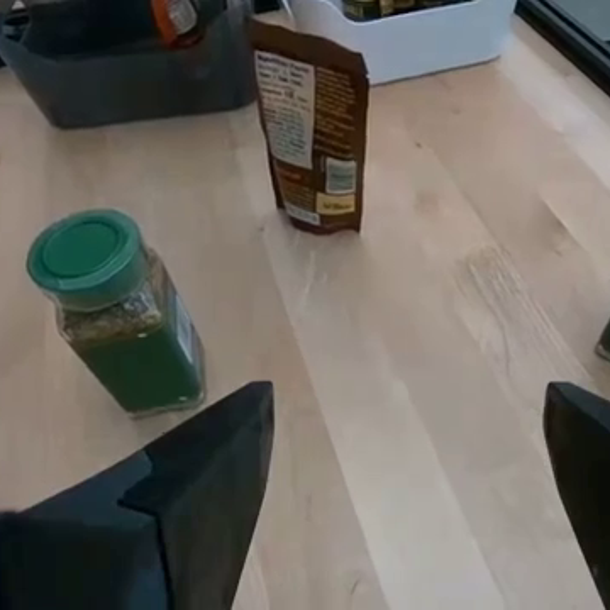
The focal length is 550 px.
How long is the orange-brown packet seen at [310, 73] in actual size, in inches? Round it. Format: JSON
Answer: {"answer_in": 5}
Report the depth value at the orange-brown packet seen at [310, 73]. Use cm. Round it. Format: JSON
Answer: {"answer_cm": 30}
